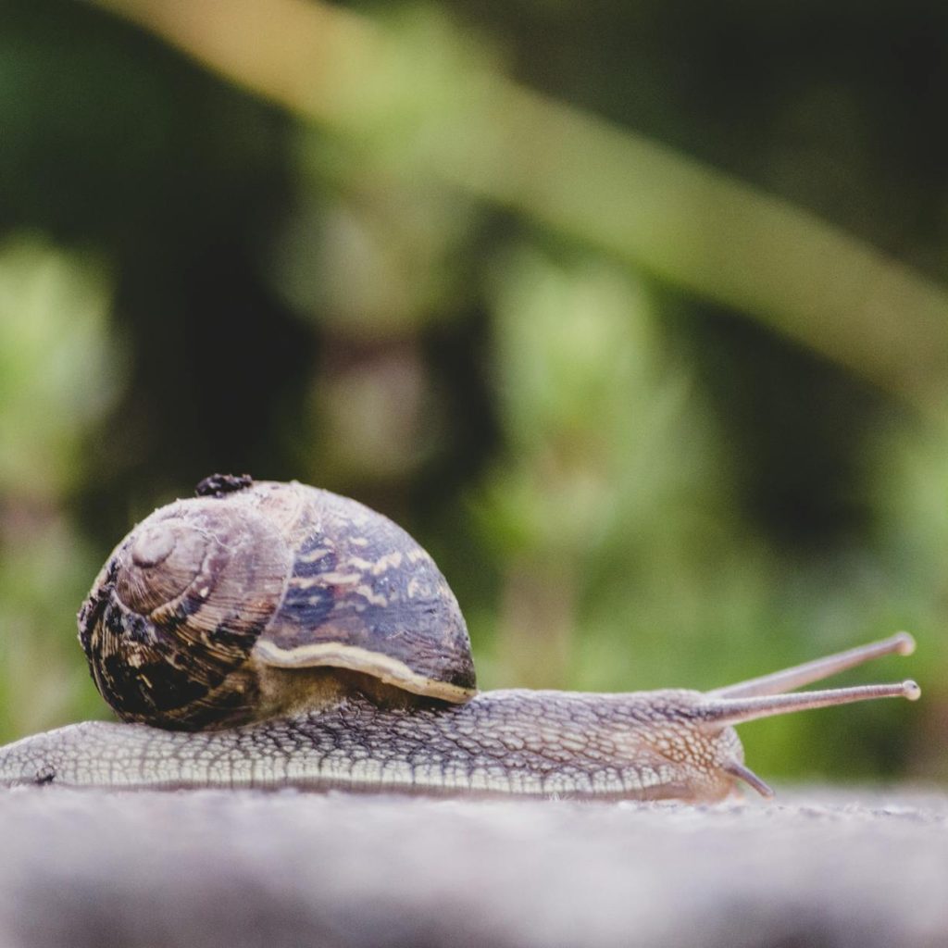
**From this vantage point, how far off is the brown striped shell at x=267, y=608 in millimeters? Reply in plain English.**
The depth is 146 mm.

